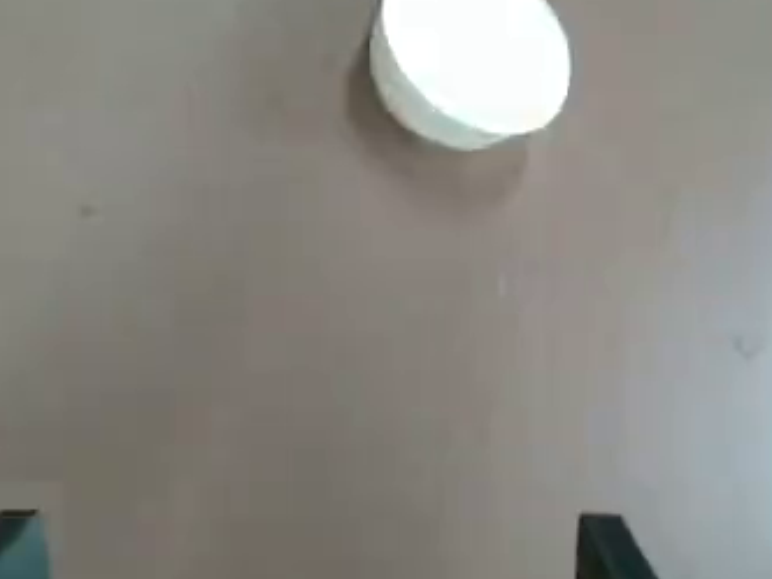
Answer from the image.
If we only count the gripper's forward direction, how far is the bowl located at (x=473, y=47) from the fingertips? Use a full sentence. Along the tool axis, the bowl located at (x=473, y=47) sits beyond the tool tip by 14.7 inches.
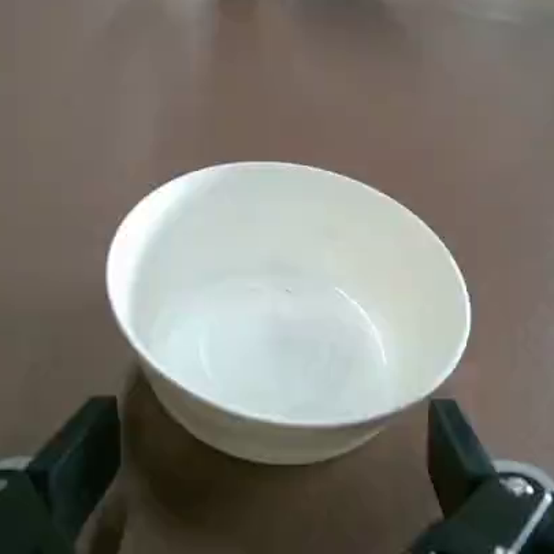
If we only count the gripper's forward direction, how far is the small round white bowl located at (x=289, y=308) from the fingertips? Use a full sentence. Along the tool axis, the small round white bowl located at (x=289, y=308) sits beyond the tool tip by 2.2 inches.
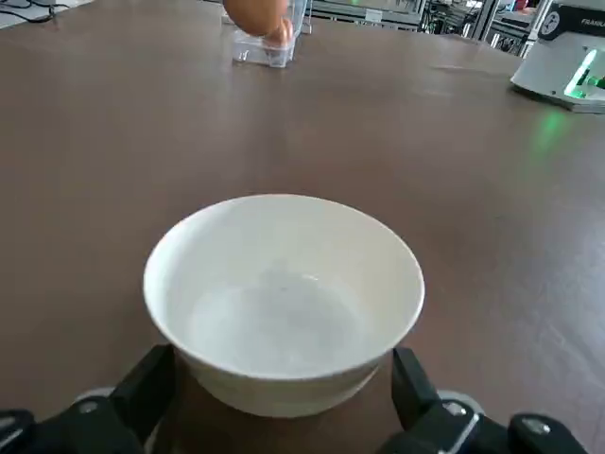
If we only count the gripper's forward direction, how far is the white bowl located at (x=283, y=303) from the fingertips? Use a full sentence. Along the tool axis, the white bowl located at (x=283, y=303) sits beyond the tool tip by 1.4 inches.
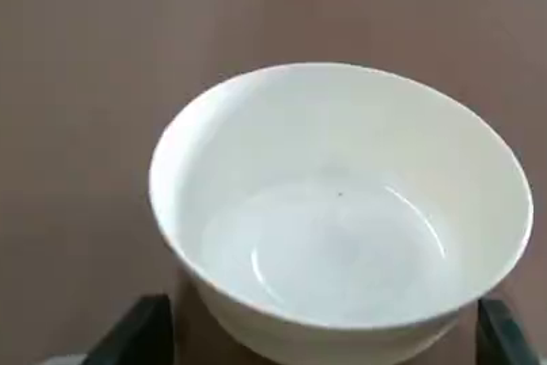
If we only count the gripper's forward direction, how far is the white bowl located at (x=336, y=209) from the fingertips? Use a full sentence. Along the tool axis, the white bowl located at (x=336, y=209) sits beyond the tool tip by 1.8 inches.
